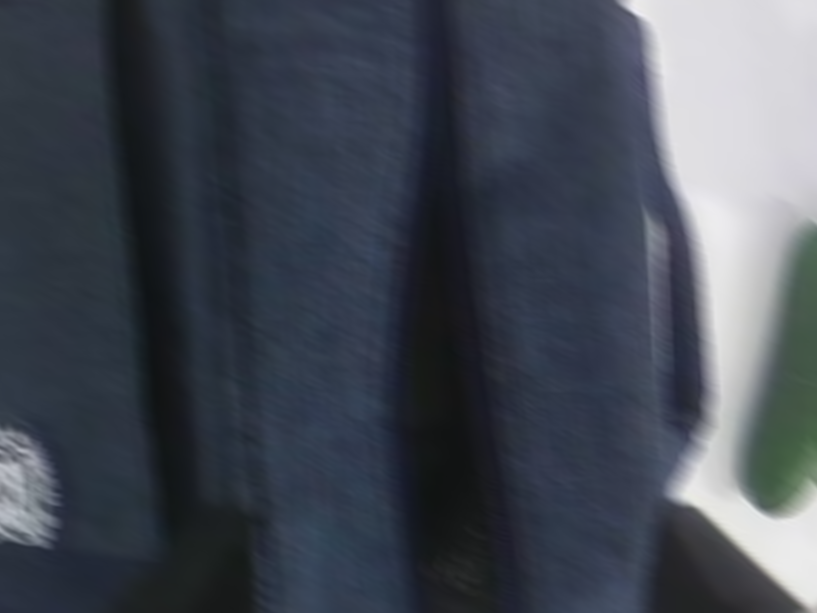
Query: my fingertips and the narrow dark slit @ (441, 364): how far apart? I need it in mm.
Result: 111
